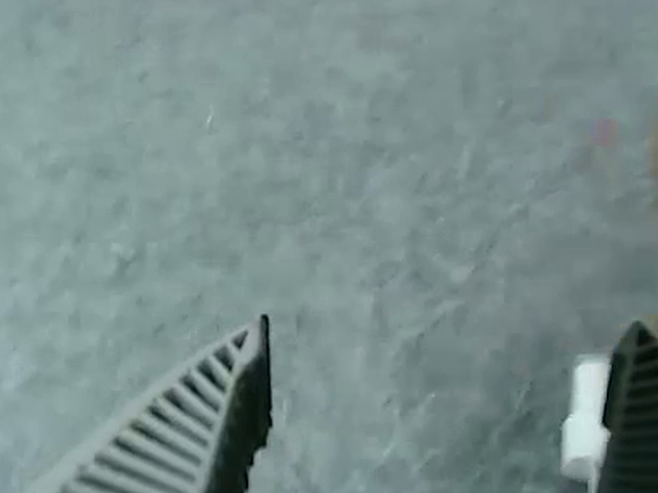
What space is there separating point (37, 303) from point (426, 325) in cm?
14.5

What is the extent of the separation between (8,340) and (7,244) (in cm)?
4.1

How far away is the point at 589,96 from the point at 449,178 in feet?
0.239

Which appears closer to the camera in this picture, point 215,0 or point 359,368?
point 359,368

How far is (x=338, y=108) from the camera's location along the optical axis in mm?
304

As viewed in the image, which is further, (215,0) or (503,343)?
(215,0)

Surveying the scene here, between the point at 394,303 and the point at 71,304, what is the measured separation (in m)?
0.120

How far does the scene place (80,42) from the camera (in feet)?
1.095

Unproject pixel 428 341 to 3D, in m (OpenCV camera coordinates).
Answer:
(0.035, 0.034, 0.256)

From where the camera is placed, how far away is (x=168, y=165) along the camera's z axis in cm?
29.7

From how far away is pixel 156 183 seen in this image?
294 mm

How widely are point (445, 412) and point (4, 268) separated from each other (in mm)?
176

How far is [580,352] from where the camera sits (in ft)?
0.820

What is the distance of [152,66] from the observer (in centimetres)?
32.3

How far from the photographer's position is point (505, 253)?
0.880ft

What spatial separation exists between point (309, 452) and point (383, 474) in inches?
1.00

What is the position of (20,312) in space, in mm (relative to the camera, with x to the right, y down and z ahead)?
(-115, 25, 274)

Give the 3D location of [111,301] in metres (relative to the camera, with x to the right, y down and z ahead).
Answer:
(-0.081, 0.020, 0.272)

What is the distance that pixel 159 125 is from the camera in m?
0.307

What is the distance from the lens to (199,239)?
281 mm
